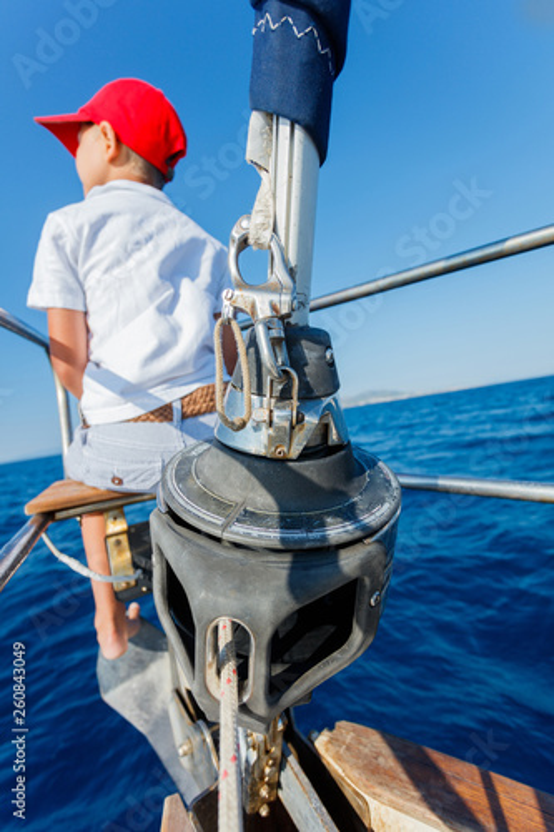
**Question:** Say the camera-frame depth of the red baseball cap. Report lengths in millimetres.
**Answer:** 799

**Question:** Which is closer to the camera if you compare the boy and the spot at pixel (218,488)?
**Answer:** spot at pixel (218,488)

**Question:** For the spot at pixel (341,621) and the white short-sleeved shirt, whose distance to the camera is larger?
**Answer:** white short-sleeved shirt

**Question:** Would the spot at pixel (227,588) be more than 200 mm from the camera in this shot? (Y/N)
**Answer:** Y

